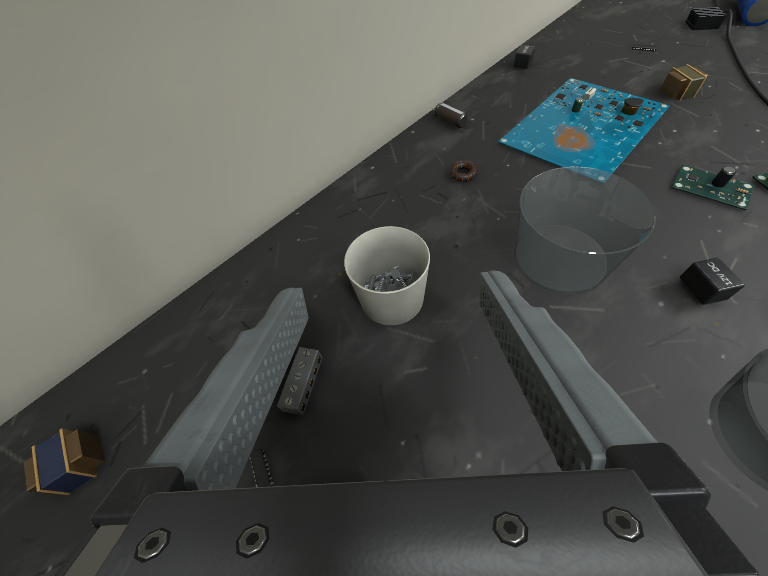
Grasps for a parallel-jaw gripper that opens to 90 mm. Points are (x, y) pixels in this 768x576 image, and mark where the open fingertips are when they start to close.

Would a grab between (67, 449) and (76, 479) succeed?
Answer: No

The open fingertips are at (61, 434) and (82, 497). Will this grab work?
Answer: Yes

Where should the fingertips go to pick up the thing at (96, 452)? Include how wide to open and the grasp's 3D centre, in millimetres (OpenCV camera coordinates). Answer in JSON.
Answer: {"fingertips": [[24, 493], [117, 434]], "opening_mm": 51, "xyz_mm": [-178, 100, 206]}

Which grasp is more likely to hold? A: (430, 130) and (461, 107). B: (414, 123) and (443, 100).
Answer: A

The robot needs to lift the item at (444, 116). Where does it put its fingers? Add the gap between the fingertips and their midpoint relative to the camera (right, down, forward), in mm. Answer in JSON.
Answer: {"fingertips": [[434, 130], [462, 109]], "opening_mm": 46, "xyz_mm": [66, -171, 366]}

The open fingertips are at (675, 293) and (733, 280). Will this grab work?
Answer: Yes

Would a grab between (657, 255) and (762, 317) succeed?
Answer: Yes

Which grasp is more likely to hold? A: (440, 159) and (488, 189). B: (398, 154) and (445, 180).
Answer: A

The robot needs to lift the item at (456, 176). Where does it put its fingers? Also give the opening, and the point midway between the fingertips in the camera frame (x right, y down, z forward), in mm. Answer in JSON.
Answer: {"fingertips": [[437, 172], [489, 175]], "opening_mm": 45, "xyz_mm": [70, -101, 320]}

